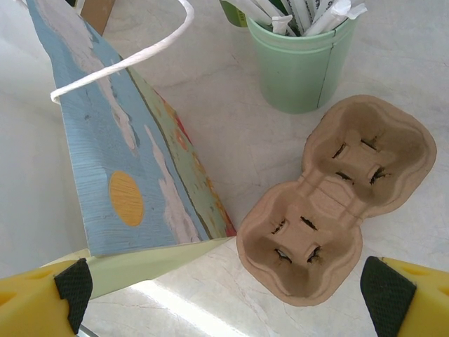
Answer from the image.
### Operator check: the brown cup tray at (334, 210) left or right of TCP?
Right

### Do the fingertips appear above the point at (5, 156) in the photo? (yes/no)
No

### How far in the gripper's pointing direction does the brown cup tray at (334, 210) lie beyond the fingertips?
14.7cm

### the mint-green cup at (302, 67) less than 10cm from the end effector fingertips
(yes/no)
No

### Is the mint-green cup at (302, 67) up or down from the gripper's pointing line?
Up

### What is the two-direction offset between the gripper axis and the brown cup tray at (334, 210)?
Right: 10.4cm; down: 7.7cm

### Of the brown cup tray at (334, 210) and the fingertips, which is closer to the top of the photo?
The brown cup tray at (334, 210)

